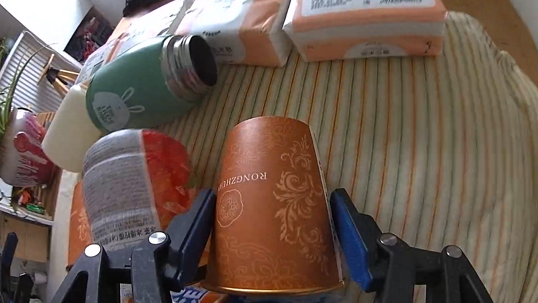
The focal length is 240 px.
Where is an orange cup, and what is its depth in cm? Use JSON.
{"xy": [274, 239], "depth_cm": 8.3}
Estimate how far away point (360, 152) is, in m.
0.14
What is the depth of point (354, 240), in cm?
7.7
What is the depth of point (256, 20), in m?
0.17
